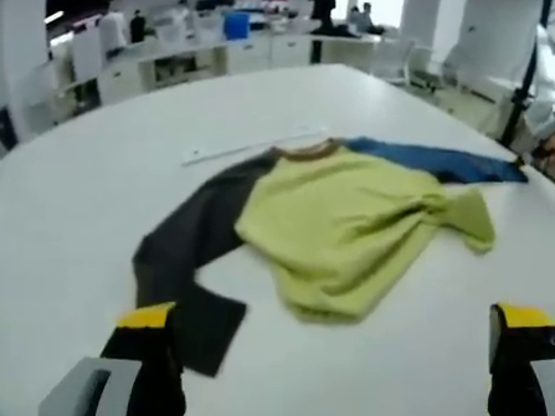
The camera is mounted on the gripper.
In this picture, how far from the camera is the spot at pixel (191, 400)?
Approximately 0.181 meters.

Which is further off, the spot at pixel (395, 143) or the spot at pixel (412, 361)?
The spot at pixel (395, 143).

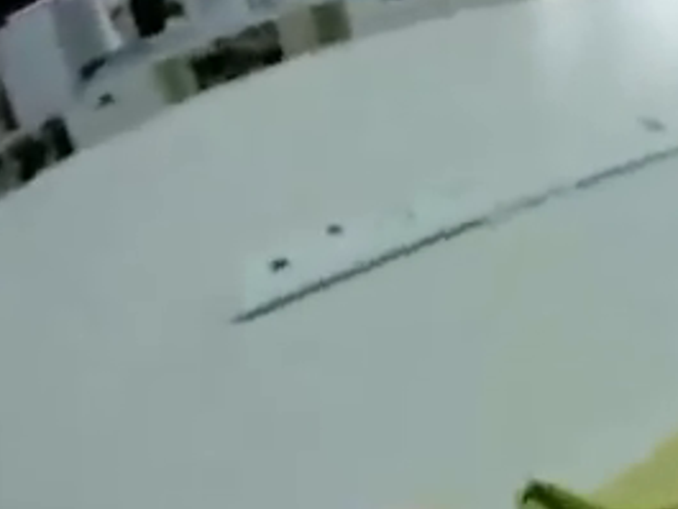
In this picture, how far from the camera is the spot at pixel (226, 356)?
Approximately 0.223 meters.

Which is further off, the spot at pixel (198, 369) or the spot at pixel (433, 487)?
The spot at pixel (198, 369).

